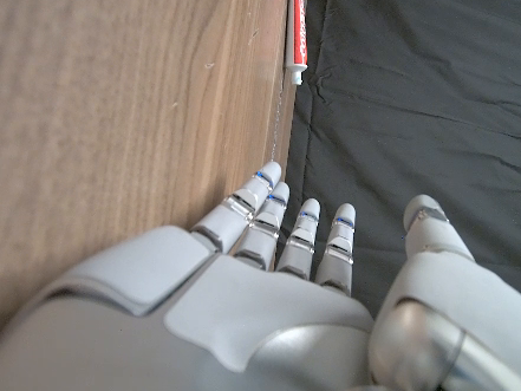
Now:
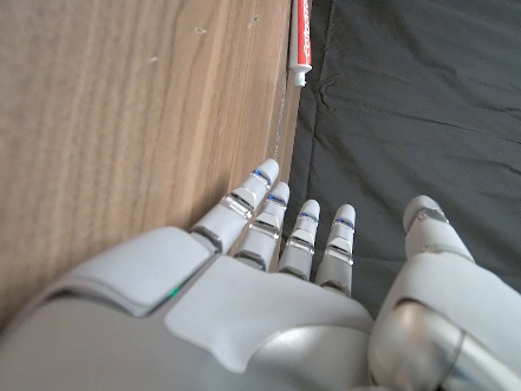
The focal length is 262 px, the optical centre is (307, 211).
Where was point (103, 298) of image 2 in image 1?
on the gripper
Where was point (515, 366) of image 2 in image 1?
on the gripper
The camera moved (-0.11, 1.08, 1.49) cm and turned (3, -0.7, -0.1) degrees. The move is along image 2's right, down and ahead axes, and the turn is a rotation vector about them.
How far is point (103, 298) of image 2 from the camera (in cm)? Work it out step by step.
Match in image 1: it moves with the camera, so can't triangulate
Depth by eye ≈ 5.5 cm
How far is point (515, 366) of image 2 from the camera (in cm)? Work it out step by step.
Match in image 1: it moves with the camera, so can't triangulate
Depth by eye ≈ 5.2 cm
